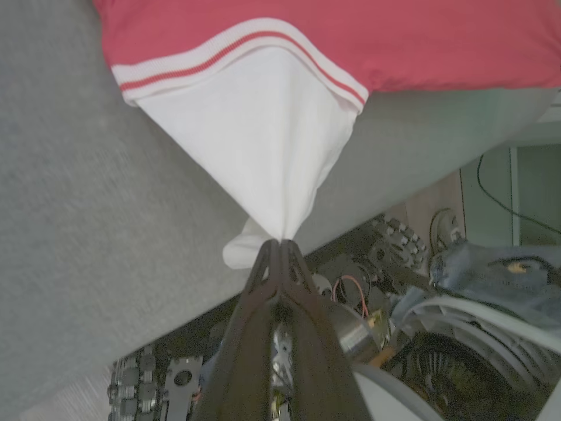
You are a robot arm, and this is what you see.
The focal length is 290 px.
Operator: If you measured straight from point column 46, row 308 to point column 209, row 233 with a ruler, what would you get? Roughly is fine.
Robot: That's roughly 10 cm.
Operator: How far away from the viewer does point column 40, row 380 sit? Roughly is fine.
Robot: 16 cm from the camera.
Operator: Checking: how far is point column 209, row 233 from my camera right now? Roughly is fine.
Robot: Depth: 20 cm.
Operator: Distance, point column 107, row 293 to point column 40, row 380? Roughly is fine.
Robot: That's roughly 7 cm.
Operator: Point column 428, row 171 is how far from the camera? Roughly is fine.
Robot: Depth: 33 cm.
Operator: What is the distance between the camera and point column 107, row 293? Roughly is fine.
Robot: Estimated at 17 cm.
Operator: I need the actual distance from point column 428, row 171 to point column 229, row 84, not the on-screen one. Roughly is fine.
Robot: roughly 28 cm
